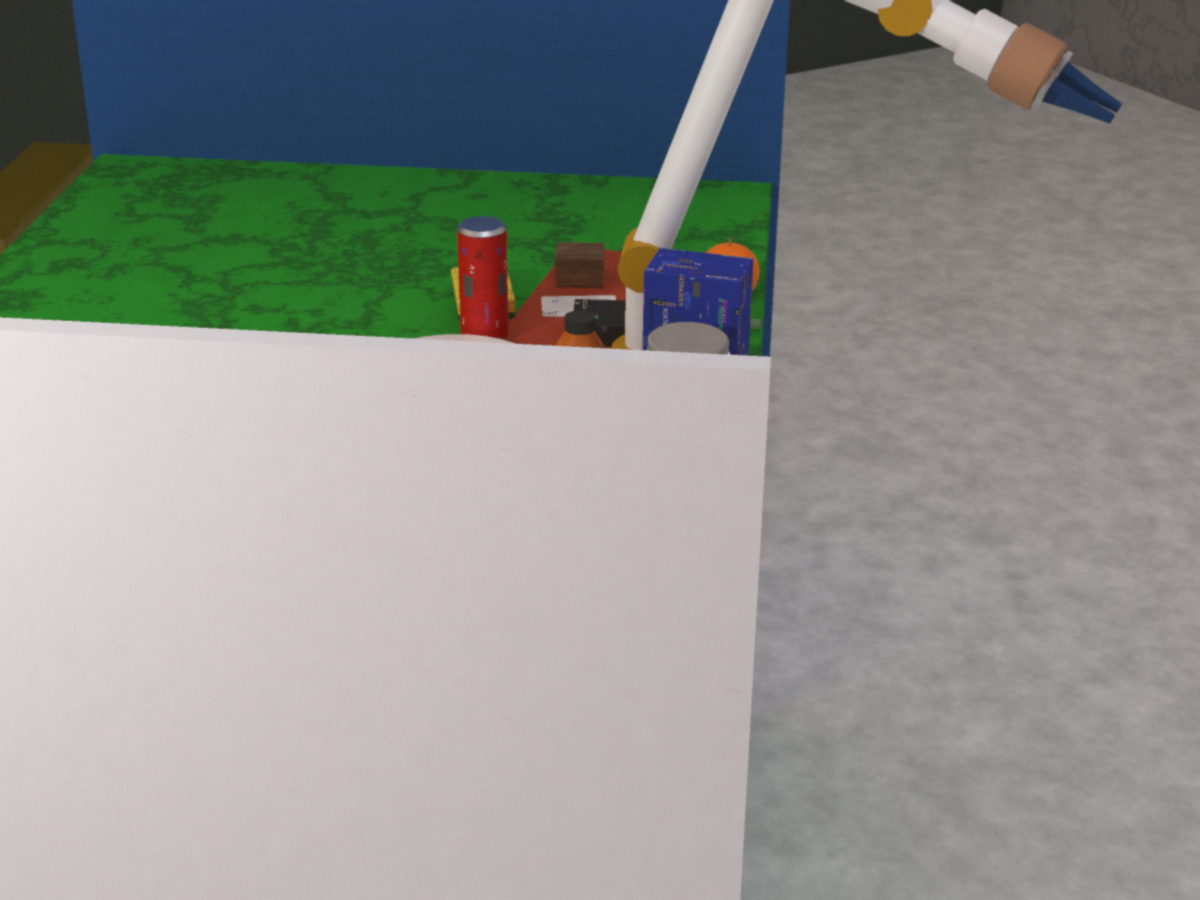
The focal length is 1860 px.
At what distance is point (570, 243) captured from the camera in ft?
7.21

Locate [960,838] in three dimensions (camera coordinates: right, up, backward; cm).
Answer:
(52.1, -56.1, -268.7)

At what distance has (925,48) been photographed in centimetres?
609.6

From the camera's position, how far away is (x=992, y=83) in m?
1.79

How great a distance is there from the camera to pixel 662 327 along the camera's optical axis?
5.840 feet

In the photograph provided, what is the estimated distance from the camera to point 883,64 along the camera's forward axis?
595.2 centimetres

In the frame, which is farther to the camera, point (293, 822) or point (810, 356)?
point (810, 356)

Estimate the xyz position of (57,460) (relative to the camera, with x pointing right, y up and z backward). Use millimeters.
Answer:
(-391, -8, -1342)

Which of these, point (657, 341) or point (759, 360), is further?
point (657, 341)

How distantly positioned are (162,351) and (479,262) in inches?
28.81

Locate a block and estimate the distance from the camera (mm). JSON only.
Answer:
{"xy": [579, 265], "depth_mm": 2164}

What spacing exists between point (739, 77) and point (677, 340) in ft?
0.89

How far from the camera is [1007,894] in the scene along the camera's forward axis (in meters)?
2.58

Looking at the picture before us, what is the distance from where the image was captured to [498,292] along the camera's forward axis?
201.2cm

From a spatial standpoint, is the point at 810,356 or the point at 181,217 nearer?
the point at 181,217

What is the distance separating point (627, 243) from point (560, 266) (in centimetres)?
26.5

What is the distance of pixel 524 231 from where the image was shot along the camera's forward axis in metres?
2.33

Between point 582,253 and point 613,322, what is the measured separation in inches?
6.53
